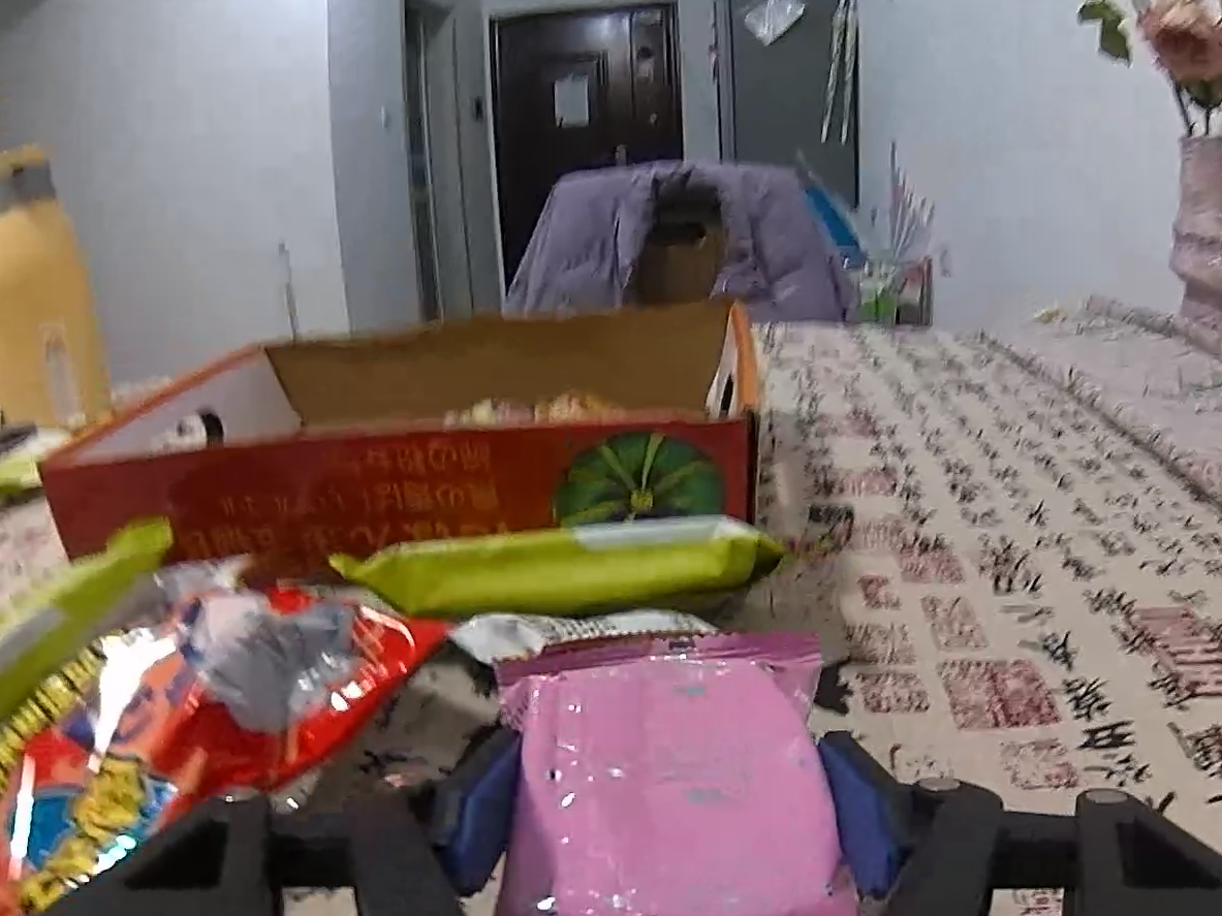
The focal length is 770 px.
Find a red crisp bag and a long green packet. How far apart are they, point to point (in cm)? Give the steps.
Red crisp bag: at (156, 730), depth: about 15.2 cm
Long green packet: at (559, 563), depth: about 20.8 cm
Gap across the image: about 10.2 cm
Depth gap = 20.8 - 15.2 = 5.6 cm
Distance = sqrt(gap across the image^2 + depth gap^2) = sqrt(10.2^2 + 5.6^2) = 11.6 cm
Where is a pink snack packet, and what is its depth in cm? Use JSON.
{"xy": [667, 782], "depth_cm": 12.2}
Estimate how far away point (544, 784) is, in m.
0.121
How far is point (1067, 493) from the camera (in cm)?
35.2
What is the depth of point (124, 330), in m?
2.568
